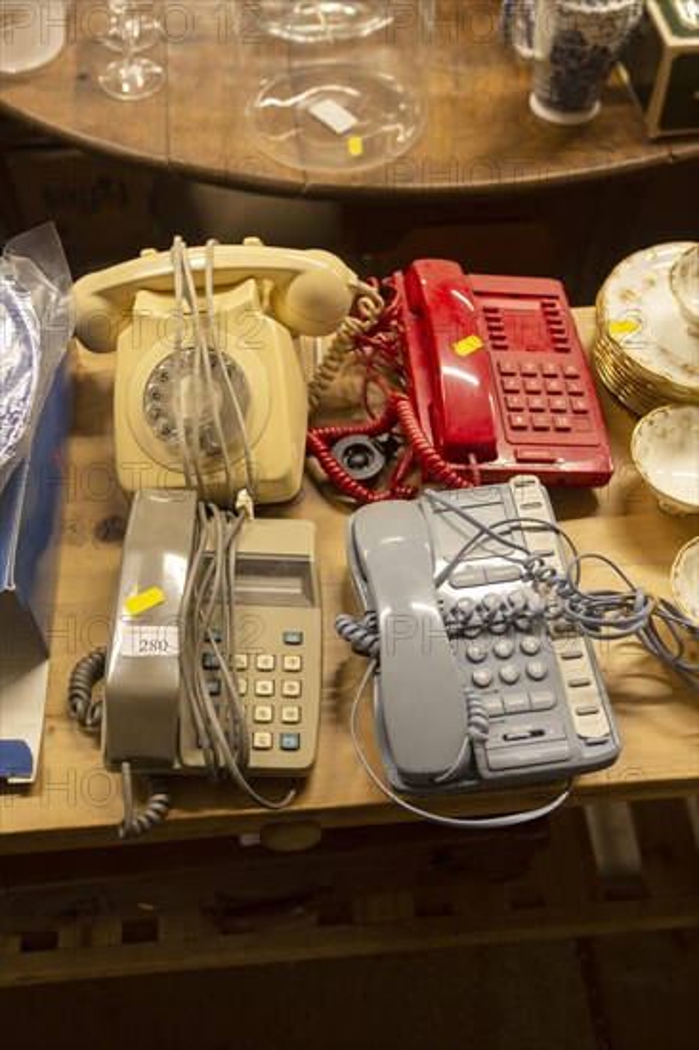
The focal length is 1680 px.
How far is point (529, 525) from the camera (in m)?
1.251
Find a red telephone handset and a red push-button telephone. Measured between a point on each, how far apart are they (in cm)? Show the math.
Red telephone handset: pixel (449, 361), depth ~ 133.1 cm
Red push-button telephone: pixel (501, 375), depth ~ 134.8 cm
Gap in the image plane ~ 4.3 cm
Depth gap = 134.8 - 133.1 = 1.7 cm
Total distance = sqrt(gap in the image plane**2 + depth gap**2) = sqrt(4.3**2 + 1.7**2) = 4.6 cm
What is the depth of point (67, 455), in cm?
136.2
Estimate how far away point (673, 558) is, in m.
1.316
